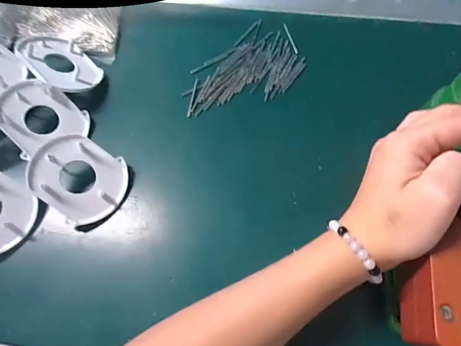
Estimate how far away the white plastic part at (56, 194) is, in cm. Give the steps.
Edge pixels: (39, 148), (118, 206)
Physical size: about 7.8 cm
Size in pixels = sqrt((118 - 39)^2 + (206 - 148)^2) = 98 px
Focal length: about 330 px
Depth = focal length * physical size / size in pixels = 330 * 7.8 / 98 = 26.3 cm
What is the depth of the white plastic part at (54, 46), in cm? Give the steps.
Edge pixels: (30, 36), (88, 90)
Physical size: about 7.4 cm
Size in pixels = sqrt((88 - 30)^2 + (90 - 36)^2) = 79 px
Depth = focal length * physical size / size in pixels = 330 * 7.4 / 79 = 30.9 cm
